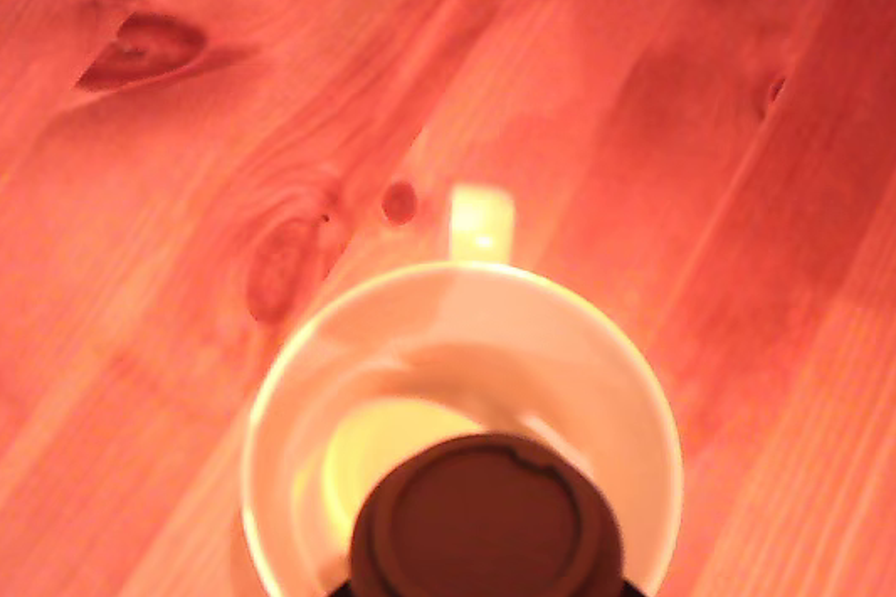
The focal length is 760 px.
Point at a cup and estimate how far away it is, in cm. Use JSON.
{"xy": [432, 353], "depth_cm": 19.0}
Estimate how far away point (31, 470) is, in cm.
20.6
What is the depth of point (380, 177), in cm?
23.1
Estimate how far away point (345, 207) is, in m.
0.23
